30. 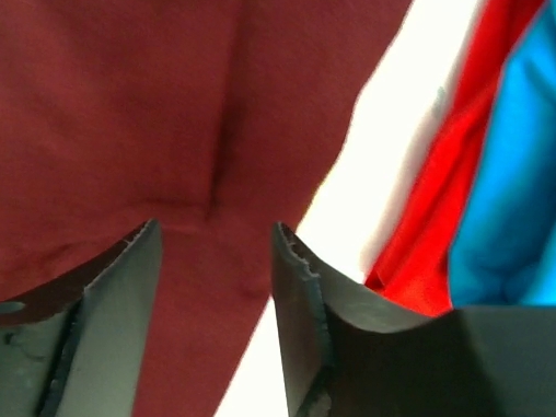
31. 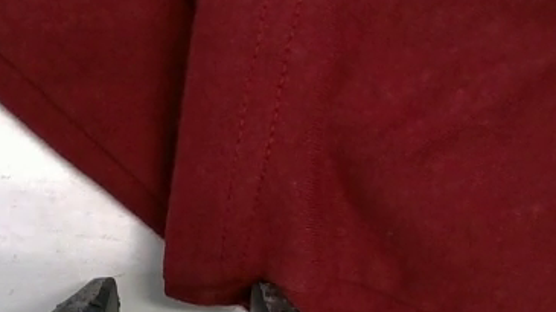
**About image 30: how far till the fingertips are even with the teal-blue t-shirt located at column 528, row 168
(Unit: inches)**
I'd say 0.7 inches.

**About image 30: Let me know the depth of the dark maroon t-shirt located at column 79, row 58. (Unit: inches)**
6.8 inches or so.

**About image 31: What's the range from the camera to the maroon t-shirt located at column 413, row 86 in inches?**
5.9 inches or so.

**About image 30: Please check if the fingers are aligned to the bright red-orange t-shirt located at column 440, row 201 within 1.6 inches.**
No

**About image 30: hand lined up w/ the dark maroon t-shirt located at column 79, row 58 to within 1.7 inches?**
No

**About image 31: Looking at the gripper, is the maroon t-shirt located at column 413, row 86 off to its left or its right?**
Going by the photo, right.

